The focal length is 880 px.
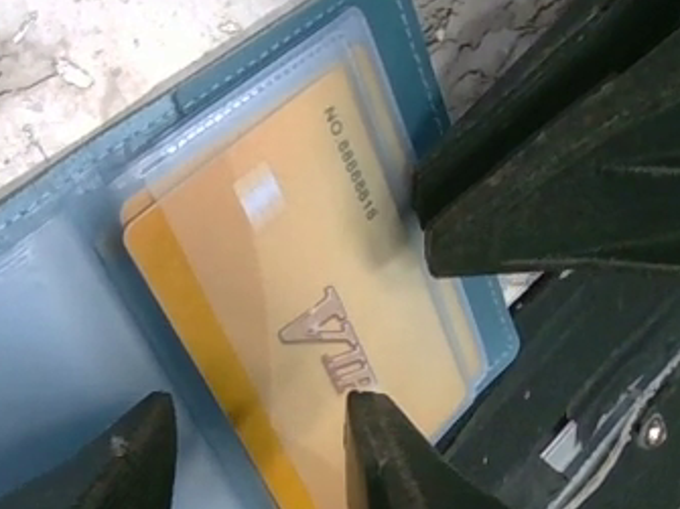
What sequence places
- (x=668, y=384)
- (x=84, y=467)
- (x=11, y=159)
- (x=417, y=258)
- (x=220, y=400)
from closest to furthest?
1. (x=84, y=467)
2. (x=11, y=159)
3. (x=220, y=400)
4. (x=417, y=258)
5. (x=668, y=384)

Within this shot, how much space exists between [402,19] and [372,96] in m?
0.018

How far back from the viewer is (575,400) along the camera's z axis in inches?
10.14

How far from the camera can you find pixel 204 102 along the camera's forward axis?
154 mm

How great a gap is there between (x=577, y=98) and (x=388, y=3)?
0.138 ft

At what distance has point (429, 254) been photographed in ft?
0.551

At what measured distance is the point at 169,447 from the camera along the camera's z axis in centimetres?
13.1

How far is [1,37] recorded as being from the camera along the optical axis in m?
0.133

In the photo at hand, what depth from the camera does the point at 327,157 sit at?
169mm

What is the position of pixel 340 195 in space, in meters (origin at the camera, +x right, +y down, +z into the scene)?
(0.000, -0.011, 0.172)

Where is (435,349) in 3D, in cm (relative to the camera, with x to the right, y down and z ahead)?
(2.1, 2.2, 19.9)

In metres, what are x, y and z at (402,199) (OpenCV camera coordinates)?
(0.013, -0.011, 0.186)

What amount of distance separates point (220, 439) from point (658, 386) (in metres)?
0.174

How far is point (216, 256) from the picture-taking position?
15.4 cm

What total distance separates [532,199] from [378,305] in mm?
41

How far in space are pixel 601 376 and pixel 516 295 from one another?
0.179 feet

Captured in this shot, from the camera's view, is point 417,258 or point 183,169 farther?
point 417,258

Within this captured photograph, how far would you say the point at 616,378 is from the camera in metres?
0.269

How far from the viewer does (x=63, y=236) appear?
0.452 ft

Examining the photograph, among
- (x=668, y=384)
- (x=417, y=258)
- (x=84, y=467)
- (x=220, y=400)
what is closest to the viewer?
(x=84, y=467)

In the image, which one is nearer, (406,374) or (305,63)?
(305,63)

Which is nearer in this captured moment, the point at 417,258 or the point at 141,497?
the point at 141,497

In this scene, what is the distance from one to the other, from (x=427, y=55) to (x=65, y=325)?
0.312ft
